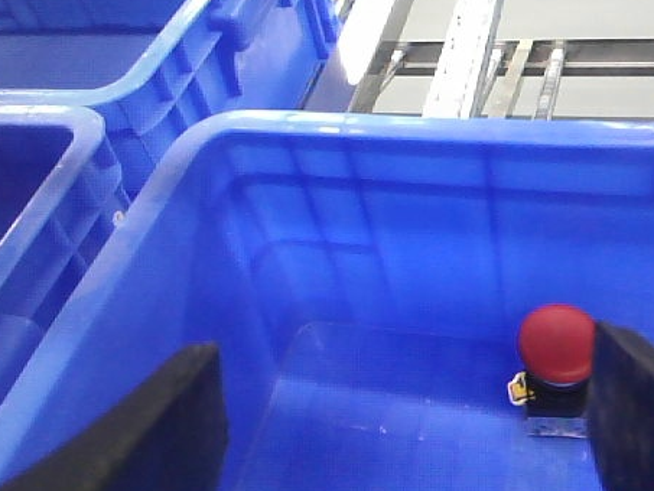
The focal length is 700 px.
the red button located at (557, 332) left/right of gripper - right
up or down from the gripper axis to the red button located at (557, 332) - down
